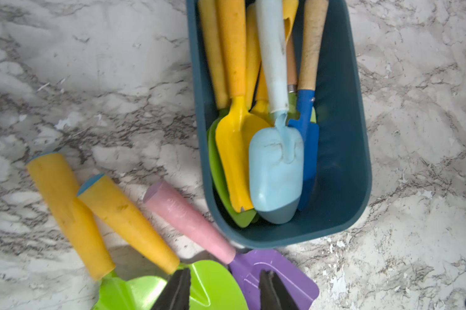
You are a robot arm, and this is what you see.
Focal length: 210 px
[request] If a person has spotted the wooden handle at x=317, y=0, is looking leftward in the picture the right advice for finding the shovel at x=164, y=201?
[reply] Yes.
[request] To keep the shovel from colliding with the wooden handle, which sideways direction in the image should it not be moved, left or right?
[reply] Right.
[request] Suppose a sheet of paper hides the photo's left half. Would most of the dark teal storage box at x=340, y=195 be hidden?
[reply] No.
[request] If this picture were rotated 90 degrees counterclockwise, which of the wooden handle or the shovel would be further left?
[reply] The wooden handle.
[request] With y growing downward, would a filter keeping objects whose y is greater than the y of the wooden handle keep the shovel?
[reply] Yes.
